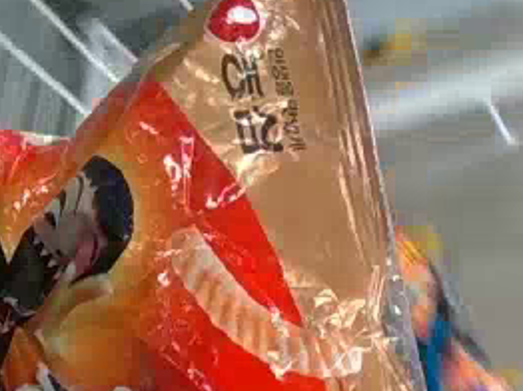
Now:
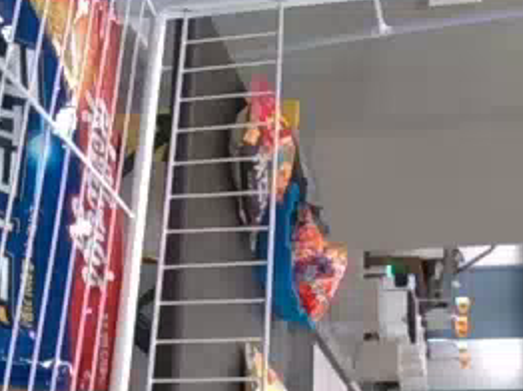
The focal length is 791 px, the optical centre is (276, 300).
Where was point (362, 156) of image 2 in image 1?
[515, 274]
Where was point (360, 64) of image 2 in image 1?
[494, 180]
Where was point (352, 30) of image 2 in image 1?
[480, 148]
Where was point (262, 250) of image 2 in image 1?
out of view
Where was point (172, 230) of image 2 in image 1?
hidden
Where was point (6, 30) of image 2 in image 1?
out of view
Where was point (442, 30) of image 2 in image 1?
out of view
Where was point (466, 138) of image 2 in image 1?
out of view
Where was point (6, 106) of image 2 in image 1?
out of view
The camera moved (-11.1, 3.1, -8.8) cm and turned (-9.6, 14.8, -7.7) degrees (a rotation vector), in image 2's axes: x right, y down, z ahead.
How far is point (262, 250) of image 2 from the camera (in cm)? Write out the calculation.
Same point in image 1: out of view, so can't triangulate
Depth ≈ 155.3 cm
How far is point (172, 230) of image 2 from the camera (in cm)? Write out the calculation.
Same point in image 1: hidden, so can't triangulate
Depth ≈ 118.7 cm
